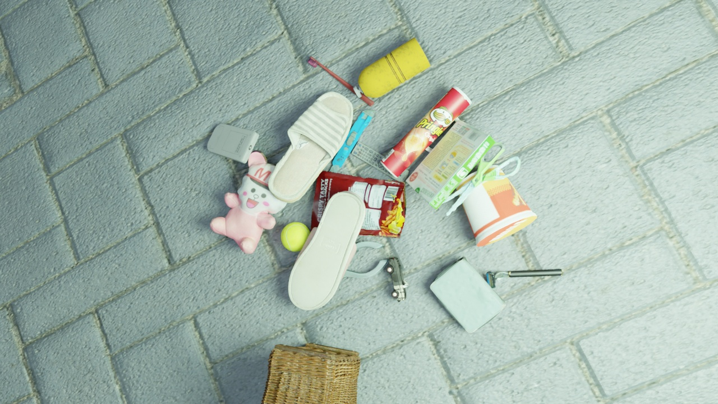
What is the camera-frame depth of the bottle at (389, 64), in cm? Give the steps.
Edges: (360, 89), (423, 50)
Actual span across the view ≈ 15.7 cm
Span in pixels = sqrt((423 - 360)^2 + (89 - 50)^2) = 74 px
Focal length ≈ 510 px
Depth = focal length * actual span / span in pixels = 510 * 15.7 / 74 = 108.2 cm
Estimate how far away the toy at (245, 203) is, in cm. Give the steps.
Edges: (263, 154), (214, 232)
Actual span across the view ≈ 20.6 cm
Span in pixels = sqrt((263 - 214)^2 + (232 - 154)^2) = 92 px
Depth = focal length * actual span / span in pixels = 510 * 20.6 / 92 = 114.2 cm
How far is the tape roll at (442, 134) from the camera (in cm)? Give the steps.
Edges: (456, 122), (426, 151)
Actual span across the view ≈ 8.8 cm
Span in pixels = sqrt((456 - 426)^2 + (151 - 122)^2) = 42 px
Depth = focal length * actual span / span in pixels = 510 * 8.8 / 42 = 106.9 cm
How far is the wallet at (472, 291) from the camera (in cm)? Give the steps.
Edges: (444, 269), (488, 322)
Actual span across the view ≈ 13.7 cm
Span in pixels = sqrt((488 - 444)^2 + (322 - 269)^2) = 69 px
Depth = focal length * actual span / span in pixels = 510 * 13.7 / 69 = 101.3 cm
